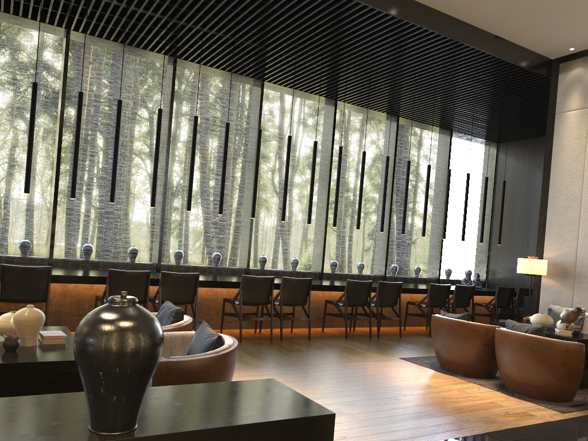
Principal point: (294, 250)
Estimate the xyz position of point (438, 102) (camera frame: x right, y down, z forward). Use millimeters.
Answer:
(2516, -2581, 8857)

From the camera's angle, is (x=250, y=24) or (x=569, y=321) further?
(x=250, y=24)

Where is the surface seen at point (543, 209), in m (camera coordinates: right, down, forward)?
(3.55, -0.58, 7.23)

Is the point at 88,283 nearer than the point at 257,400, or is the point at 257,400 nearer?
the point at 257,400

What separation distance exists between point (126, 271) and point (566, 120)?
6.13 meters

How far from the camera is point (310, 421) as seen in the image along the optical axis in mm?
2132

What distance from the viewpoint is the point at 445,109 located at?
927 cm

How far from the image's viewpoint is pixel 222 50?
24.2 feet

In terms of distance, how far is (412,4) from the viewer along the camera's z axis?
5.87 metres

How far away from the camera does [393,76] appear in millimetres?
7756

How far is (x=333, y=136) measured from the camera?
926 centimetres

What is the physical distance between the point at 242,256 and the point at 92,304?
2.90 metres

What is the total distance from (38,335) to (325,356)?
332 centimetres

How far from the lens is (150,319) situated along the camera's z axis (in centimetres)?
181

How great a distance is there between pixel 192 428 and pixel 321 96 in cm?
797

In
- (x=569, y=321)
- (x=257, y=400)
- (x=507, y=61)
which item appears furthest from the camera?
(x=507, y=61)

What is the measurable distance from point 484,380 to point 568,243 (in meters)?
2.81

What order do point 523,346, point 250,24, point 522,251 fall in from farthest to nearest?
point 522,251 > point 250,24 > point 523,346

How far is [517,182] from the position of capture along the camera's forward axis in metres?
11.1

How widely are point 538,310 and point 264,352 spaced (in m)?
4.07

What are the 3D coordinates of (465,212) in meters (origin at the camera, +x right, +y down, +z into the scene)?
(3.17, -0.71, 9.41)

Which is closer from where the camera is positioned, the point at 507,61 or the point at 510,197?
the point at 507,61

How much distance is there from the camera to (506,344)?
4765 mm
